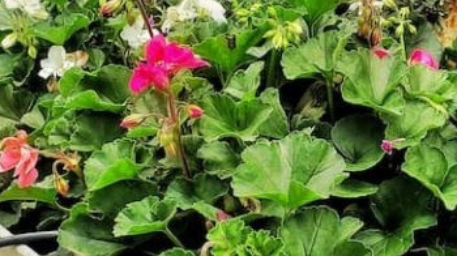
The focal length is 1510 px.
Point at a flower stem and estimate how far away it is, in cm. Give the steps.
Position in the image: (178, 135)
Edge pixels: (169, 93), (188, 179)
Size in pixels = sqrt((188 - 169)^2 + (179 - 93)^2) = 88 px
Physical size ≈ 8.4 cm
Depth = focal length * physical size / size in pixels = 1510 * 8.4 / 88 = 144.1 cm
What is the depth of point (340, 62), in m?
1.46
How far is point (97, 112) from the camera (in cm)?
152.6
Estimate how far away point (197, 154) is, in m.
1.44
